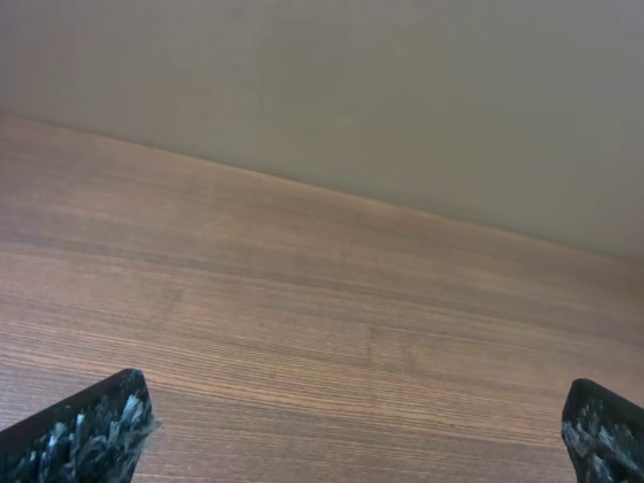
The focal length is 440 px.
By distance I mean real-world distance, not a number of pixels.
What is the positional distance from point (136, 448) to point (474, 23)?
1.884 feet

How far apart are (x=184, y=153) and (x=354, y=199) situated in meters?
0.241

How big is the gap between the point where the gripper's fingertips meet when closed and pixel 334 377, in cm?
24.5

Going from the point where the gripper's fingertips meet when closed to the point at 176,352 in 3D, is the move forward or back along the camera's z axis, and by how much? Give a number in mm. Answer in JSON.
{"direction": "forward", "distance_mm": 225}

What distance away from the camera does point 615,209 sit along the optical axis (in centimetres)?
64.2

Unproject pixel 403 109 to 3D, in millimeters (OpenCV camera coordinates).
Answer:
(110, -178, 579)

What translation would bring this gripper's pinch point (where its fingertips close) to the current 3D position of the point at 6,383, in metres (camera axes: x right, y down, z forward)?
(-0.194, 0.050, 0.179)

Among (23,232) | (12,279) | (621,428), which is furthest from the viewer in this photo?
(23,232)

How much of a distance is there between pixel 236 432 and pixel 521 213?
0.548 metres

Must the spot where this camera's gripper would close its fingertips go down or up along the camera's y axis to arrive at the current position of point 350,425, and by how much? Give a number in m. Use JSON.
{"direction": "down", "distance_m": 0.092}

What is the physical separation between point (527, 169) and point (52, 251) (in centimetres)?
58.6

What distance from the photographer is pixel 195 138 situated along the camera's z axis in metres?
0.610

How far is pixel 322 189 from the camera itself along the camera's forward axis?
0.617 m

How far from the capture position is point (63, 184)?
47.6cm

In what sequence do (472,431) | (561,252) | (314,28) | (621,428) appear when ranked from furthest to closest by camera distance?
(561,252) > (314,28) > (472,431) > (621,428)

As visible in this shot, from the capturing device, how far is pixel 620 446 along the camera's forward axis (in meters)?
0.071

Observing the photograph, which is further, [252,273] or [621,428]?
[252,273]

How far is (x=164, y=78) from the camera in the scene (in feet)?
1.871

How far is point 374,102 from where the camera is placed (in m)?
0.575

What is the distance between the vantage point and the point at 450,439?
302mm

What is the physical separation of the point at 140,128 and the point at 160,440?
460 mm

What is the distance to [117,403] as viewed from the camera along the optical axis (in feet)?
0.284

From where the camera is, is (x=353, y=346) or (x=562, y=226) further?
(x=562, y=226)

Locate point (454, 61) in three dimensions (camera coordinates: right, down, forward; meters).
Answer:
(0.170, -0.232, 0.543)

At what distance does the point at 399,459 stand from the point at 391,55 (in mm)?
463

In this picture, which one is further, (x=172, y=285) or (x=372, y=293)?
(x=372, y=293)

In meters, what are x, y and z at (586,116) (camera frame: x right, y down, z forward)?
(0.368, -0.175, 0.570)
